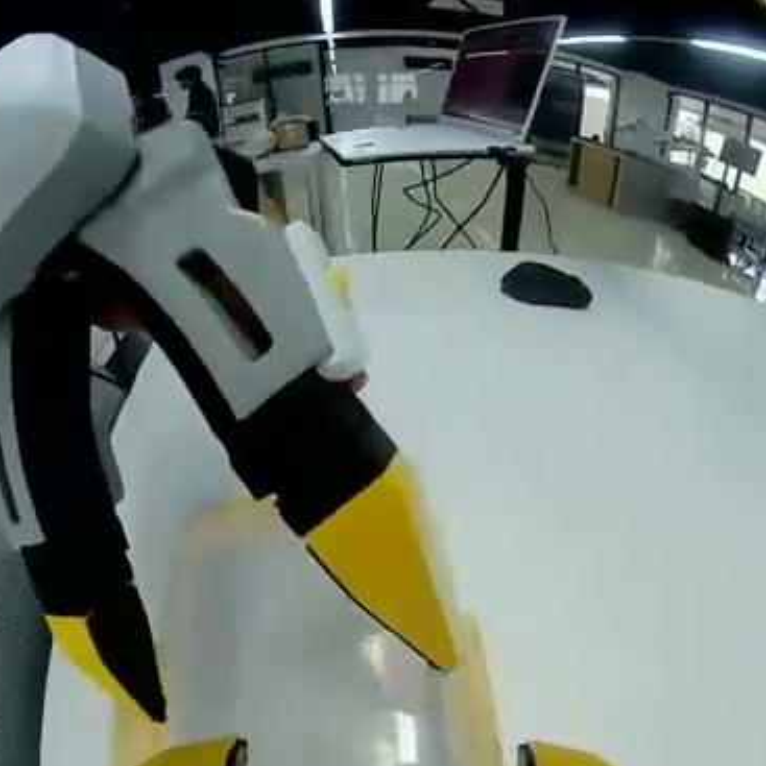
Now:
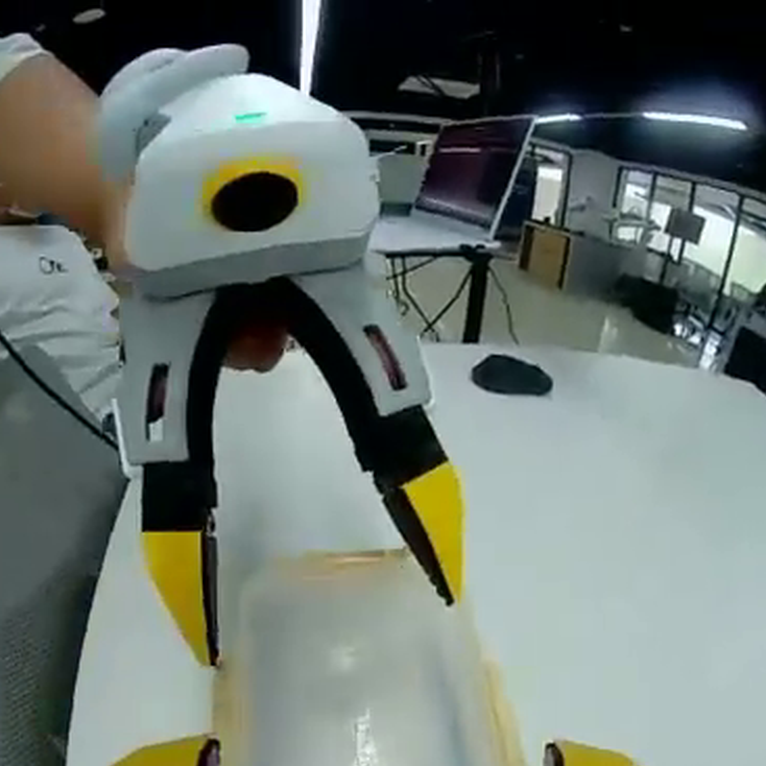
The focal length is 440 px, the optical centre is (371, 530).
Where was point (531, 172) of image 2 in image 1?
[576, 90]
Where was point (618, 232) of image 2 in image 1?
[670, 155]
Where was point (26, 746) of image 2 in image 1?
[9, 701]
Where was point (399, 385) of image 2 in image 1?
moved
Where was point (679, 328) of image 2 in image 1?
[734, 258]
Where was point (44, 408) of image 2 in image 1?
hidden
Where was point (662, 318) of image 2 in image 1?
[717, 246]
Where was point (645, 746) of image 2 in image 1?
[655, 747]
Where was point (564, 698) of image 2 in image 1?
[568, 680]
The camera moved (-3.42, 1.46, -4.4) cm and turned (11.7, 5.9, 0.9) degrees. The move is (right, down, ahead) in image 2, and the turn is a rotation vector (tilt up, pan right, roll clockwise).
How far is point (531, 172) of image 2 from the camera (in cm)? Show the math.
Same point in image 1: (576, 90)
Lens distortion: too large to triangulate
Depth by eye ≈ 394.6 cm
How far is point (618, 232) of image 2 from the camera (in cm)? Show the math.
Same point in image 1: (670, 155)
Lens distortion: too large to triangulate
Depth by eye ≈ 371.1 cm
